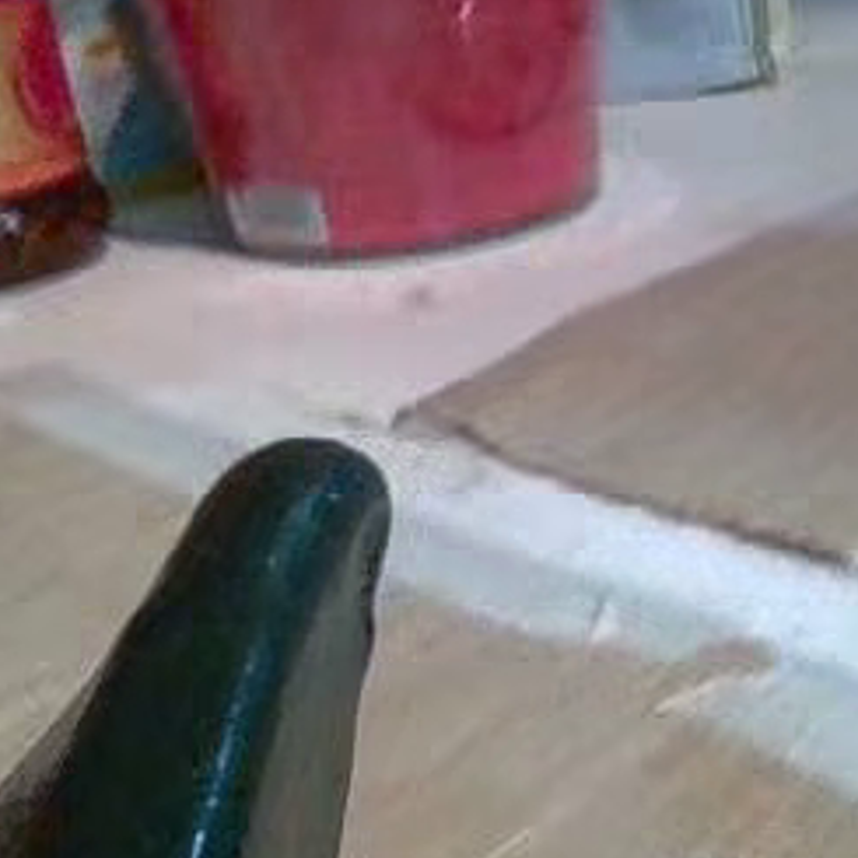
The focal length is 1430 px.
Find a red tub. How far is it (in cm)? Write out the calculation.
Location: (383, 43)
Opposite edges: (192, 99), (596, 34)
Span in the image = √((596 - 192)² + (99 - 34)²) = 409 px
Real span ≈ 10.2 cm
Depth = focal length · real span / span in the image = 1430 · 10.2 / 409 = 35.7 cm
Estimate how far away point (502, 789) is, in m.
0.16
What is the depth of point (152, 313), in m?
0.34
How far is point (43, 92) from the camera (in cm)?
36.2
